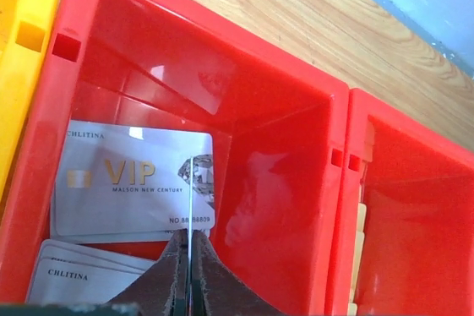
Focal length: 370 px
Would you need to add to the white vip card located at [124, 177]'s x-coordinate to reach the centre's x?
yes
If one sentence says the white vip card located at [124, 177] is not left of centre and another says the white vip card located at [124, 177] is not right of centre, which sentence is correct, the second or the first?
the second
